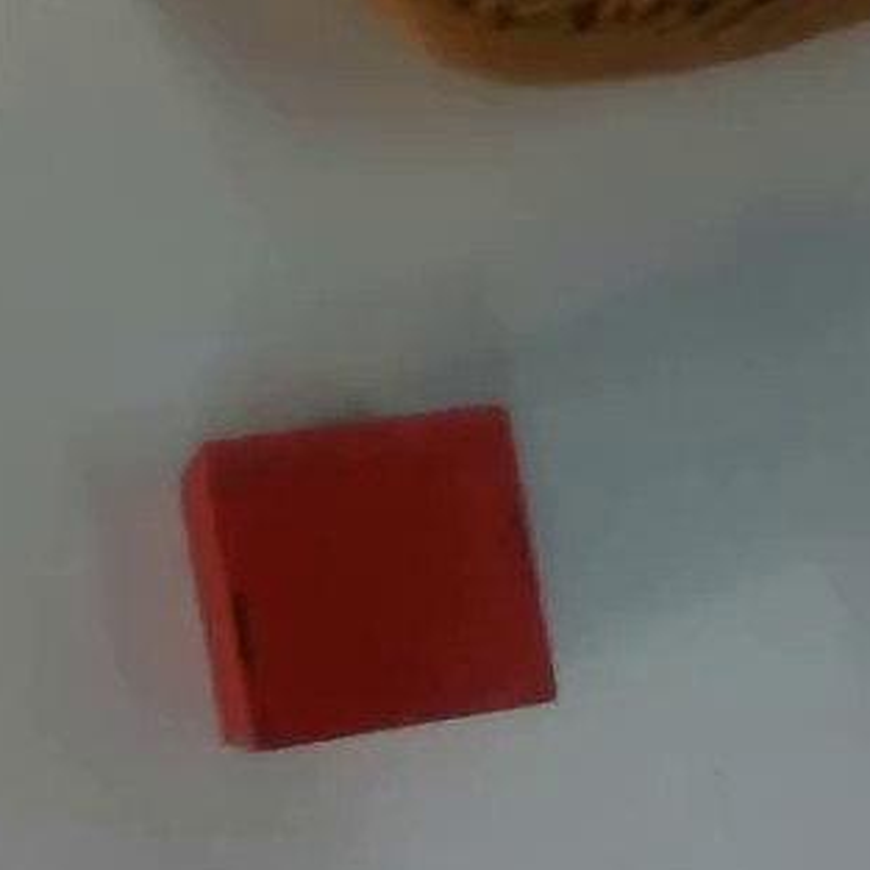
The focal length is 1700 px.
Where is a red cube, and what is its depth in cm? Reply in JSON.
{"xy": [362, 551], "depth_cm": 26.0}
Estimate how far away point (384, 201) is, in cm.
31.8
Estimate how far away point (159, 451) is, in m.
0.308
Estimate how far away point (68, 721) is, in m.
0.301
